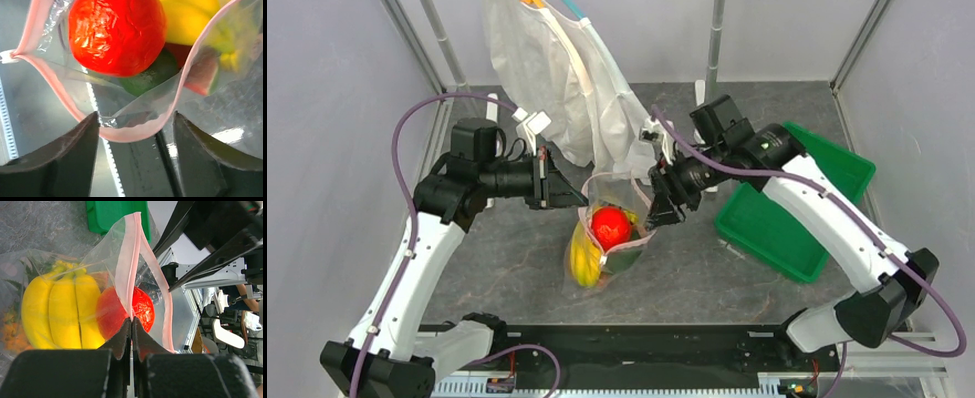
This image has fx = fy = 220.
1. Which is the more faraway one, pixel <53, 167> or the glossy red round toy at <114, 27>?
glossy red round toy at <114, 27>
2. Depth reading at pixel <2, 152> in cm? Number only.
72.7
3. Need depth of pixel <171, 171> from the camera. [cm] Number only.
42.6
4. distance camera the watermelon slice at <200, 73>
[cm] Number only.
20.6
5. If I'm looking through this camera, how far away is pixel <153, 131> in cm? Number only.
14.4
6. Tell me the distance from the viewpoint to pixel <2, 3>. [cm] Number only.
68.5
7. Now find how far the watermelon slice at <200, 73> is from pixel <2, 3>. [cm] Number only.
72.1
